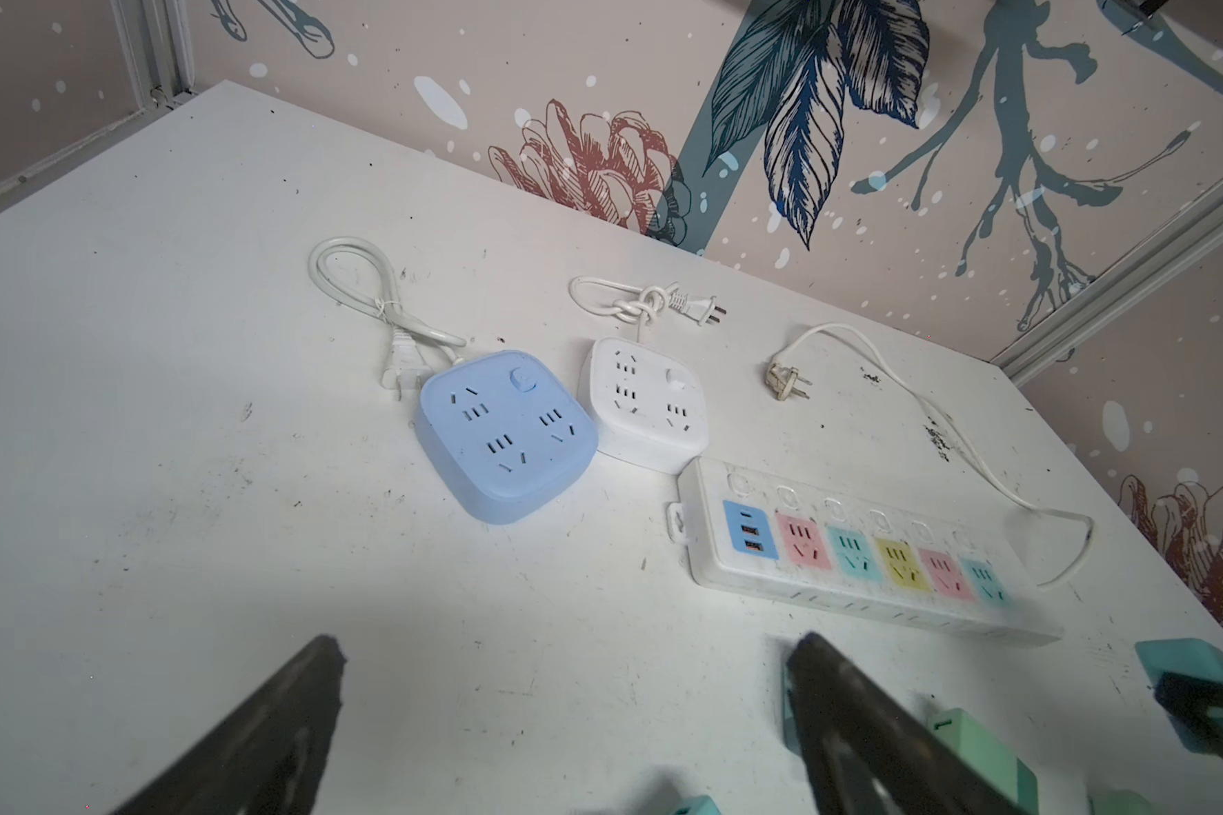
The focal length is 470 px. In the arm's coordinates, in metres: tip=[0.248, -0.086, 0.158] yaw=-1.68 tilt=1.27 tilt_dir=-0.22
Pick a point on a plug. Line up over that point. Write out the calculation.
Plug: pixel (780, 376)
Where the gripper would land: (434, 777)
Offset right in the image ≈ 0.275 m
Offset up in the image ≈ 0.298 m
Image right, in the arm's axes = (cos(yaw), sin(yaw)) = (cos(-1.68), sin(-1.68)) = (-0.109, -0.994)
Image up, in the arm's axes = (-sin(yaw), cos(yaw)) = (0.994, -0.109)
Move = offset right × image right + offset up × image up = 0.275 × (-0.109, -0.994) + 0.298 × (0.994, -0.109) = (0.266, -0.306) m
New position = tip + move = (0.248, -0.086) + (0.266, -0.306) = (0.514, -0.392) m
Distance to move = √(0.266² + (-0.306)²) = 0.405 m
Lined up already (within 0.02 m)? 0.405 ≥ 0.02, so no
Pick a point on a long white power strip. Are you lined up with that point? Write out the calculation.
Long white power strip: pixel (784, 540)
Where the gripper would land: (434, 777)
Offset right in the image ≈ 0.198 m
Offset up in the image ≈ 0.118 m
Image right, in the arm's axes = (cos(yaw), sin(yaw)) = (cos(-1.68), sin(-1.68)) = (-0.109, -0.994)
Image up, in the arm's axes = (-sin(yaw), cos(yaw)) = (0.994, -0.109)
Move = offset right × image right + offset up × image up = 0.198 × (-0.109, -0.994) + 0.118 × (0.994, -0.109) = (0.096, -0.210) m
New position = tip + move = (0.248, -0.086) + (0.096, -0.210) = (0.344, -0.296) m
Distance to move = √(0.096² + (-0.210)²) = 0.231 m
Lined up (within 0.02 m)? 0.231 ≥ 0.02, so no
